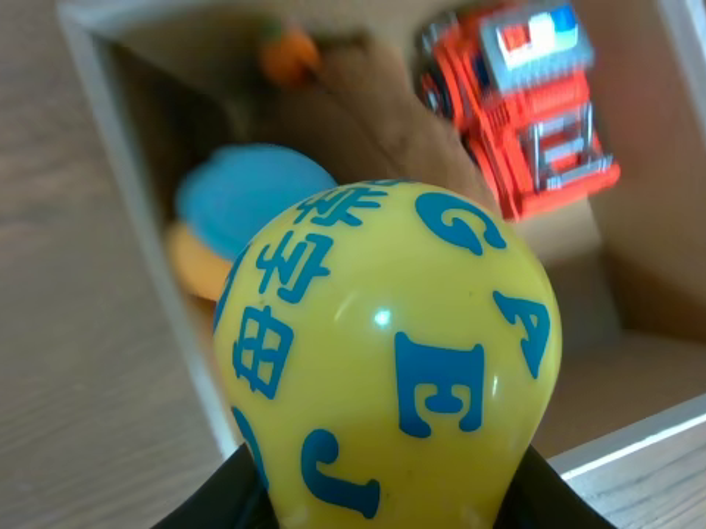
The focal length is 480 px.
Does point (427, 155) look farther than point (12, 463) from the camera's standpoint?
No

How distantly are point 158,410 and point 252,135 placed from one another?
0.480 feet

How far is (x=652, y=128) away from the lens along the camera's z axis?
0.599 feet

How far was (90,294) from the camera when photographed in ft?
0.801

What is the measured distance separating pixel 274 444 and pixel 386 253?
0.092 ft

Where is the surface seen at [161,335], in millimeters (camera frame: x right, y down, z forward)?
(-96, 36, 245)

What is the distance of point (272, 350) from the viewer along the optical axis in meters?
0.062

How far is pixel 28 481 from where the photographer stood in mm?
243

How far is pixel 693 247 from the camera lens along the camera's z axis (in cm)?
18.3

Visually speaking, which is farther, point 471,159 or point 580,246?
point 580,246

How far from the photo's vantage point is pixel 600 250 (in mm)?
248

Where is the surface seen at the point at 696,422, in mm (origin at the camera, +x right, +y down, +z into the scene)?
(116, 53, 153)

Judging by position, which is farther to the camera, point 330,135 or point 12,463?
point 12,463

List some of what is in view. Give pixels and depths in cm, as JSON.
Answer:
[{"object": "yellow ball", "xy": [390, 353], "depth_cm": 5.8}, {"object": "red toy truck", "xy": [530, 102], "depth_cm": 17.7}]

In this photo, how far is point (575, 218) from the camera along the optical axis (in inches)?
9.77

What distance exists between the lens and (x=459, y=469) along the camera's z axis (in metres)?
0.057

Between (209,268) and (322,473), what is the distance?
90 mm

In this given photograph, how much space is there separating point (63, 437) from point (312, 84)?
211 mm
